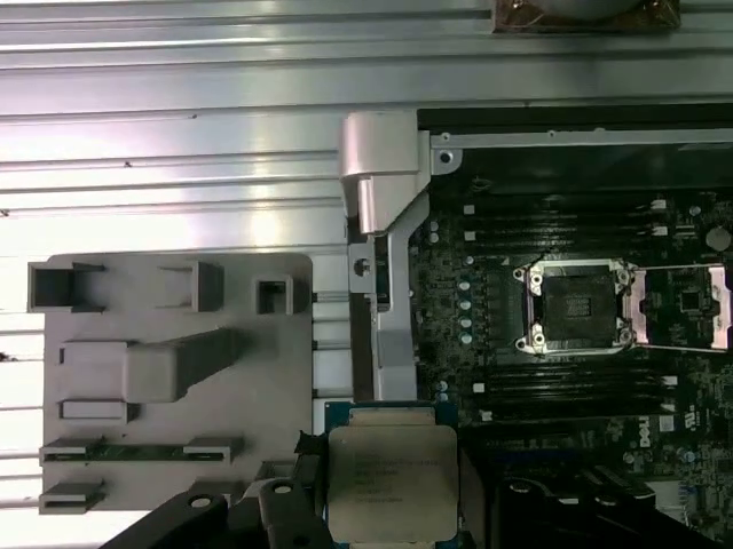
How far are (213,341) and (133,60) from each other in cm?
25.5

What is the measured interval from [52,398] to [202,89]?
11.15 inches

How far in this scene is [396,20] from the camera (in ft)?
1.26

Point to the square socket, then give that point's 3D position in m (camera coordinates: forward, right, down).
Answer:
(578, 307), at (0.357, 0.169, 0.021)

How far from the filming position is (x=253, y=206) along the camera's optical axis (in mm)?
379

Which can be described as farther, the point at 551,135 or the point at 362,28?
the point at 362,28

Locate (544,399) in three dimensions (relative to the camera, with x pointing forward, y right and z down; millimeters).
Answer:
(357, 142, 94)

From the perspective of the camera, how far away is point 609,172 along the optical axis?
0.30m

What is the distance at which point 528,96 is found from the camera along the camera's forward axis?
1.258 ft

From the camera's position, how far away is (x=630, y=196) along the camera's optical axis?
359 millimetres

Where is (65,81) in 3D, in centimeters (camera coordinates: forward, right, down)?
(38.0, -25.3, -16.9)

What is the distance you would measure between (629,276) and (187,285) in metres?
0.35

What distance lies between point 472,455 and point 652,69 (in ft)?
1.32

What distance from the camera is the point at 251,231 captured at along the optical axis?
37.7 centimetres

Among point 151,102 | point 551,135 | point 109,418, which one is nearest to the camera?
point 551,135

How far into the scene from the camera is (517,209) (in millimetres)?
360

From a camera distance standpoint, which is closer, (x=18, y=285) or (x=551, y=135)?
(x=551, y=135)

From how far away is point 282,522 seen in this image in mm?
98
